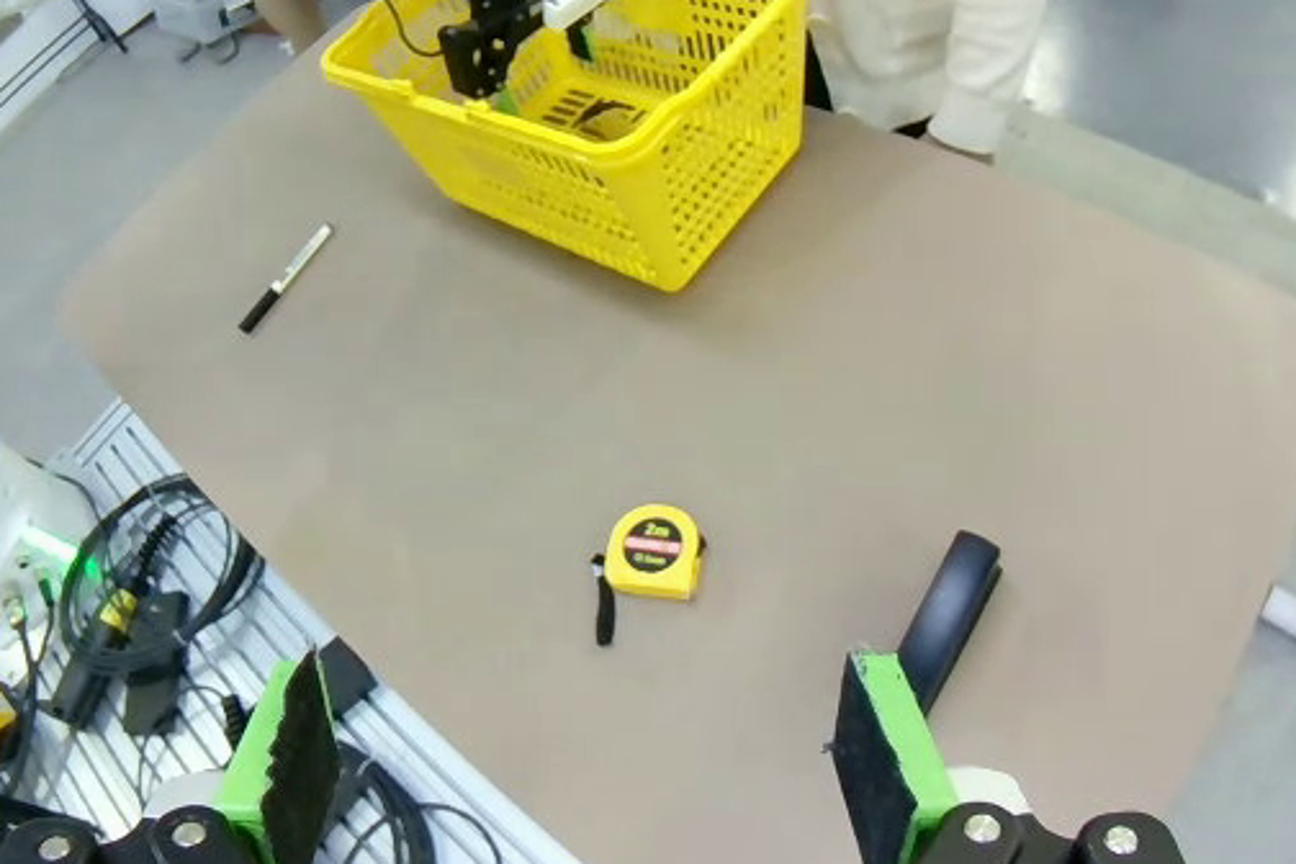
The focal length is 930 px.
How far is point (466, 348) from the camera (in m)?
0.76
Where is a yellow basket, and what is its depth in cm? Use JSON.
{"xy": [633, 155], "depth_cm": 55.0}
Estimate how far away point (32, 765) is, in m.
0.82
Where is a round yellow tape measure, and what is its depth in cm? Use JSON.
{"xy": [657, 543], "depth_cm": 58.4}
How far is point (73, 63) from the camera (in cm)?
378.5
